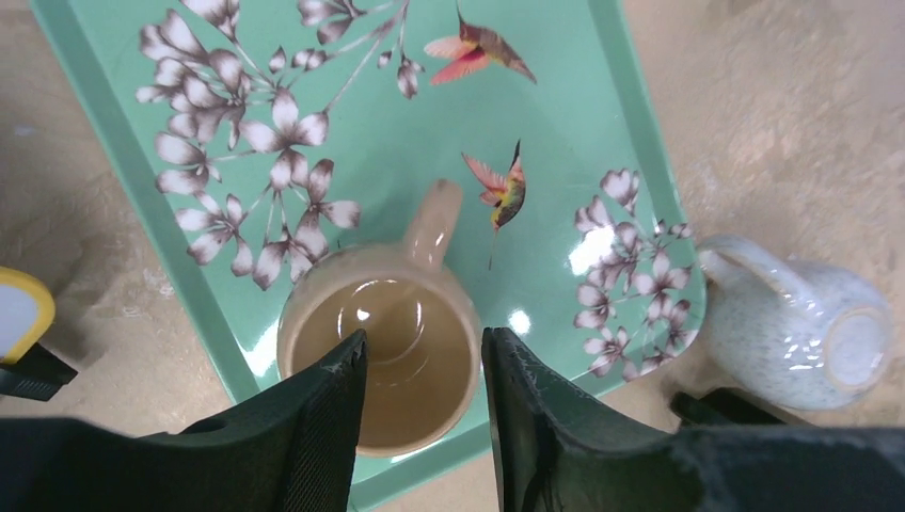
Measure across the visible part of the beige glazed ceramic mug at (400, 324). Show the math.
True span ≈ 9.2 cm
Opposite edges: (348, 248), (462, 414)
Span in pixels = √((462 - 348)² + (414 - 248)²) = 201 px
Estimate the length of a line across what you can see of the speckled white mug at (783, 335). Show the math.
True span ≈ 9.0 cm
Opposite edges: (764, 398), (806, 261)
Span in pixels = √((806 - 764)² + (398 - 261)²) = 143 px
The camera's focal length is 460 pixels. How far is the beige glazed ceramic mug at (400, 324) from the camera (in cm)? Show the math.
Depth = focal length × true span / span in pixels = 460 × 9.2 / 201 = 21.1 cm
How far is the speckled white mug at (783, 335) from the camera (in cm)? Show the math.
Depth = focal length × true span / span in pixels = 460 × 9.0 / 143 = 29.0 cm
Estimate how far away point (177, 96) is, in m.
0.252
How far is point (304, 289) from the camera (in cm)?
20.3
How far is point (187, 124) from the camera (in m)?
0.255
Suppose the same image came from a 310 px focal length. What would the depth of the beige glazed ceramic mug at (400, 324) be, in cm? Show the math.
Depth = focal length × true span / span in pixels = 310 × 9.2 / 201 = 14.2 cm
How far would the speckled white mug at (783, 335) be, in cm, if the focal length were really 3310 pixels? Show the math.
Depth = focal length × true span / span in pixels = 3310 × 9.0 / 143 = 208.3 cm
